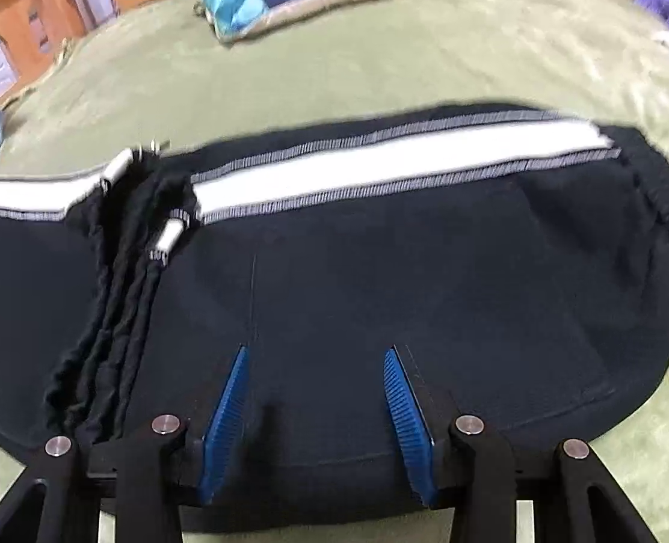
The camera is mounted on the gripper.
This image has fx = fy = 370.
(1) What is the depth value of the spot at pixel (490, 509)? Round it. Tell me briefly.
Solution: Roughly 2 in from the viewpoint.
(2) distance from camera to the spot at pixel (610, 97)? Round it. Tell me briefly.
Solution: It's roughly 13 in from the lens.
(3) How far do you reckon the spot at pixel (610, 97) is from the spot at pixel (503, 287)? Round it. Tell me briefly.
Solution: Best guess: 14 in.
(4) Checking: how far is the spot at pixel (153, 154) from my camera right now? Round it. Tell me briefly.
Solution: I'd estimate 9 in.
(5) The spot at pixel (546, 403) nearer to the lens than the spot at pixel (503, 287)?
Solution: Yes.
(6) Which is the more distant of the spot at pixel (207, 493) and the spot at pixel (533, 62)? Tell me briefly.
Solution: The spot at pixel (533, 62) is farther.
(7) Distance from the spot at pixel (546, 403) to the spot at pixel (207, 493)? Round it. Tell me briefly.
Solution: approx 5 in
